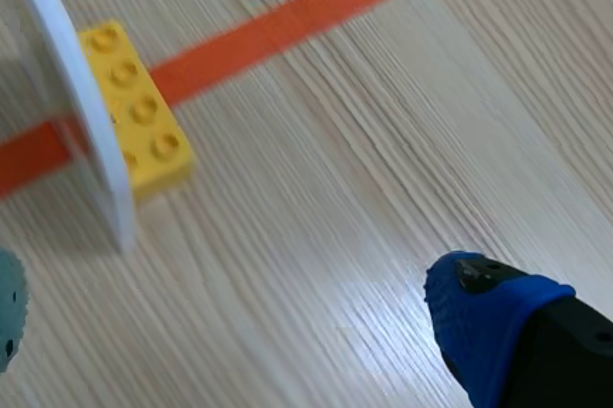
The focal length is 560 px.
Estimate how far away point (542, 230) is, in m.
0.245
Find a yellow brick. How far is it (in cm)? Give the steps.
Pixel: (153, 145)
Edges: (109, 22), (167, 186)
Apparent span = sqrt((167 - 109)^2 + (186 - 22)^2) = 174 px
Actual span: about 6.5 cm
Depth = focal length * actual span / apparent span = 560 * 6.5 / 174 = 20.9 cm
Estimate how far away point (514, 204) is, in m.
0.246
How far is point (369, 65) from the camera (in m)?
0.250
